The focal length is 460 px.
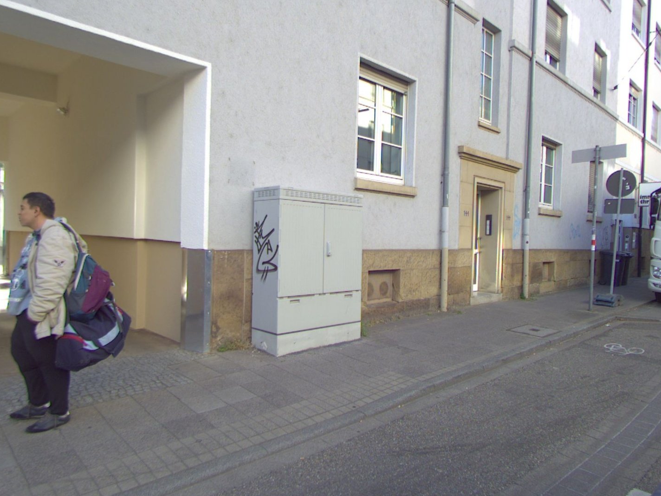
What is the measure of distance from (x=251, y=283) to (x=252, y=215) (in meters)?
0.79

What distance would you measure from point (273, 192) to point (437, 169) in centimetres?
405

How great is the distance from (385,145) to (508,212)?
3754 mm

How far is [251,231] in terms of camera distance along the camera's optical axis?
18.1 feet

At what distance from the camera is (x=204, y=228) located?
508cm

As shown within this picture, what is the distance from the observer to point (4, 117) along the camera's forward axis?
12.1 metres

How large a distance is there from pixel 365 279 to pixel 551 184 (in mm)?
8363

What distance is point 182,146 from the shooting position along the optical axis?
17.4 ft

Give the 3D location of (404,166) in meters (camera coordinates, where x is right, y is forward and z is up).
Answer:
(1.25, 7.88, 1.34)

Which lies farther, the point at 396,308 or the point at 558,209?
the point at 558,209

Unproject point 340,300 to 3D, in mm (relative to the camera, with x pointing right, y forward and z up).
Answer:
(130, 5805, -637)

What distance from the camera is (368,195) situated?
22.8 ft

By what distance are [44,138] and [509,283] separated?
34.4 ft

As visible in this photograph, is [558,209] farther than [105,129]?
Yes

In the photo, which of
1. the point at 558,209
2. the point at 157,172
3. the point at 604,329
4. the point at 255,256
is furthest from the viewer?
the point at 558,209

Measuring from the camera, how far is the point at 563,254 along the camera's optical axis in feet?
41.3

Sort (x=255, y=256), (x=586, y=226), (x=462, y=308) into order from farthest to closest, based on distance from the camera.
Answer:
1. (x=586, y=226)
2. (x=462, y=308)
3. (x=255, y=256)

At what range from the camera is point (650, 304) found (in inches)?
428

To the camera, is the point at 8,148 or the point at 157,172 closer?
the point at 157,172

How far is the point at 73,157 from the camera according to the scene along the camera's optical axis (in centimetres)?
808

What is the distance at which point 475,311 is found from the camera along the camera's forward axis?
8311 mm

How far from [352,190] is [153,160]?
9.05 feet

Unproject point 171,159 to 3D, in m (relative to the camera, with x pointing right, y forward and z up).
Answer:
(-1.98, 5.64, 1.06)
